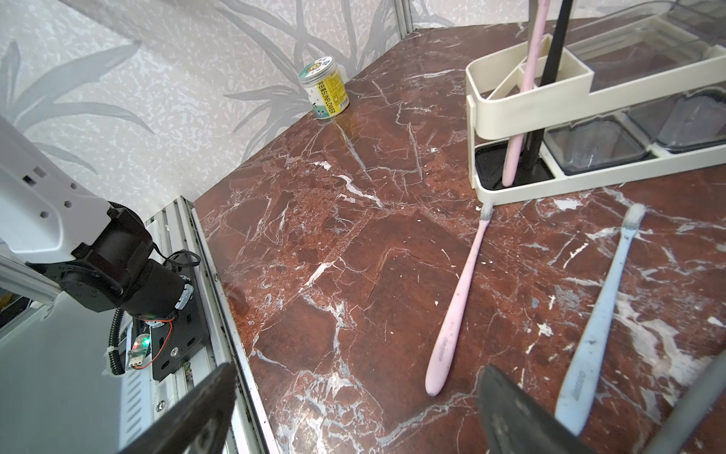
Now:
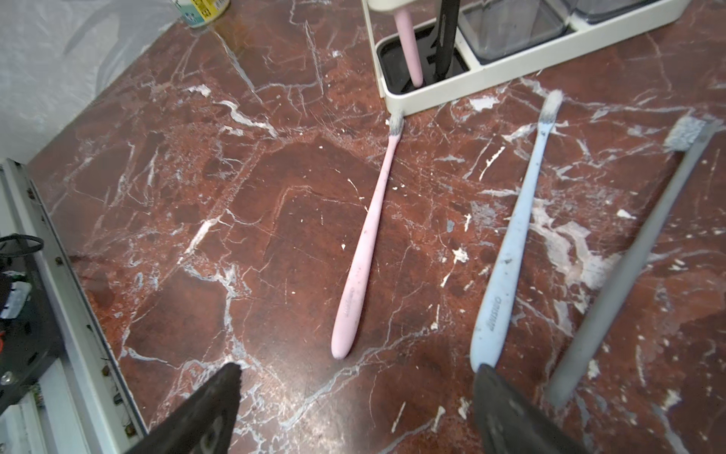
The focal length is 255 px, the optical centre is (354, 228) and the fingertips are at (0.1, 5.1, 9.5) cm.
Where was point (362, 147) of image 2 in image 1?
[455, 225]
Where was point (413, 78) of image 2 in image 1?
[505, 180]
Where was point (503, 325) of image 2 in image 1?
[587, 398]
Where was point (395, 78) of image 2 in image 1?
[486, 175]
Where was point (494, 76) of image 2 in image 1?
[578, 184]
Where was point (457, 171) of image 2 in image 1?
[542, 258]
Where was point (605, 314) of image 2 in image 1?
[695, 409]
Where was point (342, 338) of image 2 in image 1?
[436, 378]
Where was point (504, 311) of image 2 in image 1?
[589, 385]
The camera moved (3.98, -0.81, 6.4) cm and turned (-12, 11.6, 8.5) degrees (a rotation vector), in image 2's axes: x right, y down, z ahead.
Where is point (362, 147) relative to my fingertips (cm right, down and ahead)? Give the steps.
Match in image 1: (455, 225)
Lens distortion: small
Corrected for the turn = (455, 225) rotated by (12, -11.6, -8.5) degrees = (396, 161)
Parallax in x = 396 - 362 = 34 px
Pixels from centre = 396 - 354 = 42 px
Depth = (focal length * move right - pixels from centre * move ahead) / parallax = (255 * 3.98 - 42 * 6.4) / 34 = (1014.9 - 268.8) / 34 = 746.1 / 34 = 21.9 cm
Right of the camera ~ 0.7 cm
Down from the camera ~ -6.5 cm
Offset = (right, down, depth) - fingertips = (0.7, -6.5, 21.9) - (0.1, 5.1, 9.5) = (0.6, -11.6, 12.4) cm
Would the fingertips close on that exact spot? no
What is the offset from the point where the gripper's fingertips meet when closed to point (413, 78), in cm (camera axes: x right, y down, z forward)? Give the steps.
Match in image 1: (505, 180)
Lens distortion: small, but non-square pixels can throw off triangulation
Estimated depth ~ 20.7 cm
Right of the camera ~ 4.9 cm
Down from the camera ~ -11.4 cm
Offset = (right, down, depth) - fingertips = (4.9, -11.4, 20.7) - (0.1, 5.1, 9.5) = (4.8, -16.5, 11.2) cm
Would the fingertips close on that exact spot? no
